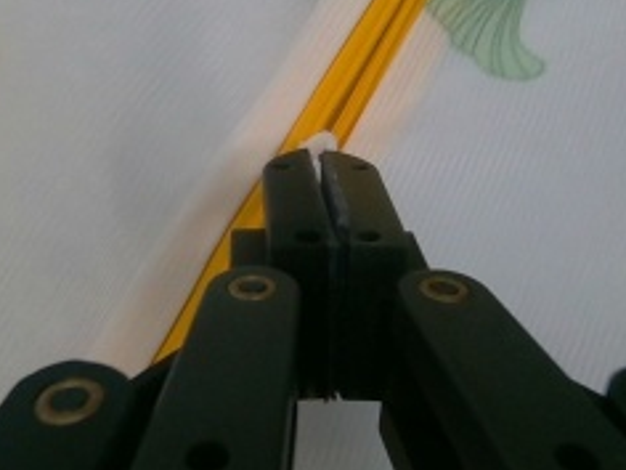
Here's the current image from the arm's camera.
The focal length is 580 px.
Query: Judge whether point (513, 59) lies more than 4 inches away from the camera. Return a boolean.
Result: True
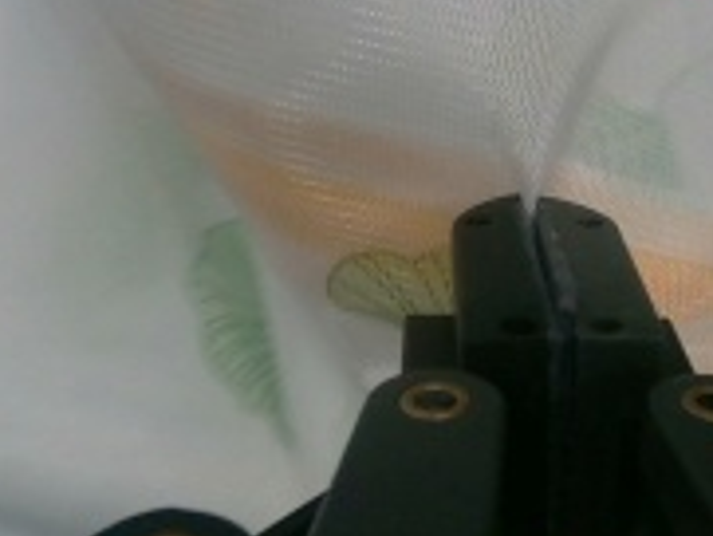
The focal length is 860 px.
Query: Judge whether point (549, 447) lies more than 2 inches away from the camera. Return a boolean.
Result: True
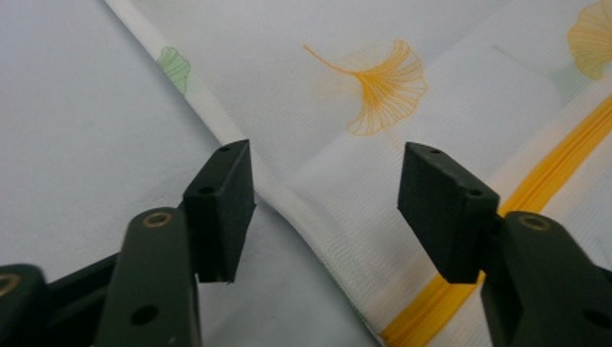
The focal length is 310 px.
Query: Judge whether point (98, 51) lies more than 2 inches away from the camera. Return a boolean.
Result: True
